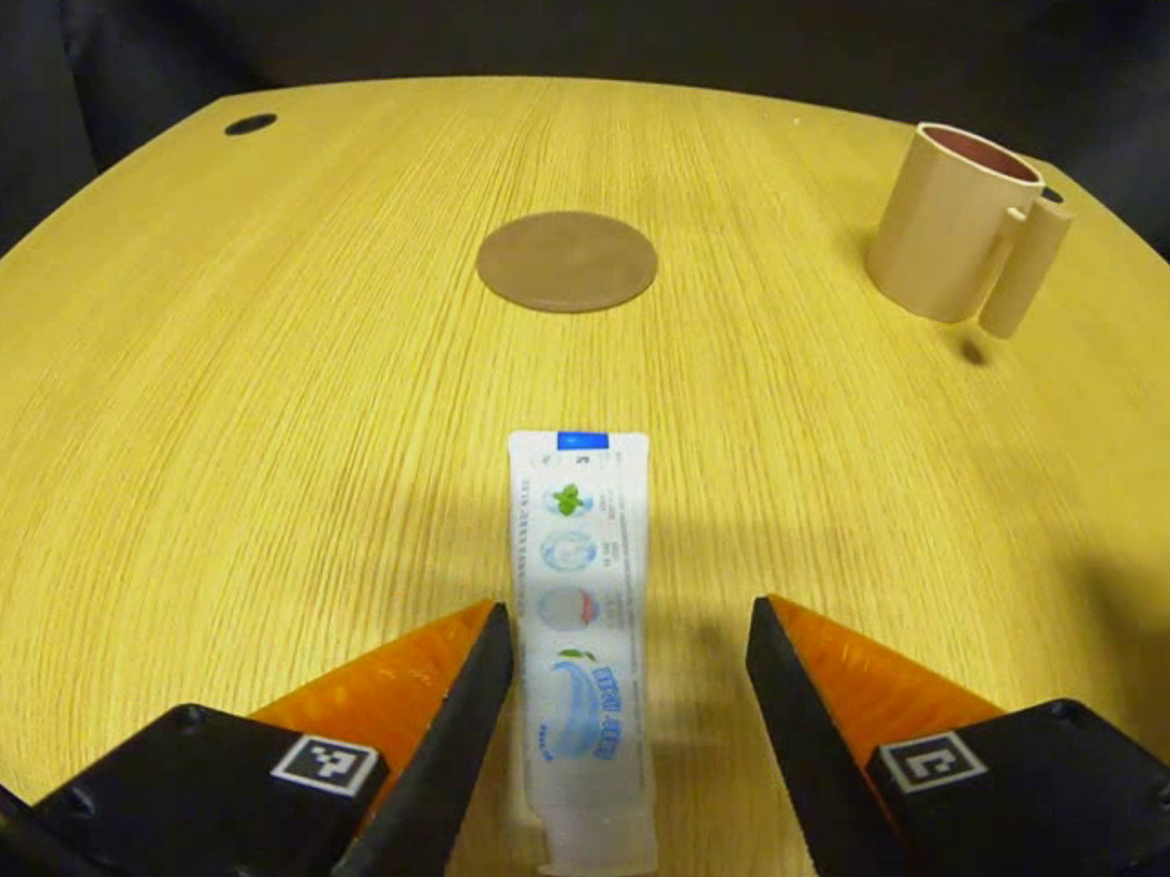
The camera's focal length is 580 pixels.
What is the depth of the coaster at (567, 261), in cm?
30.6
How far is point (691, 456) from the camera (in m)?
0.216
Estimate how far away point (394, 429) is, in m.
0.210
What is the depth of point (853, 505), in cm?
20.6
